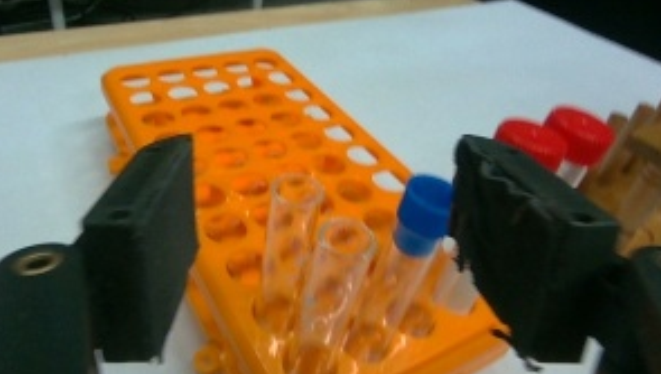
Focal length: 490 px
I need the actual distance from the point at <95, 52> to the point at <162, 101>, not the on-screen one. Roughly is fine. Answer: around 17 cm
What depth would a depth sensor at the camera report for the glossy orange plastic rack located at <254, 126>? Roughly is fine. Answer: around 27 cm
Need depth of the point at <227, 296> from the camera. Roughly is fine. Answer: around 18 cm
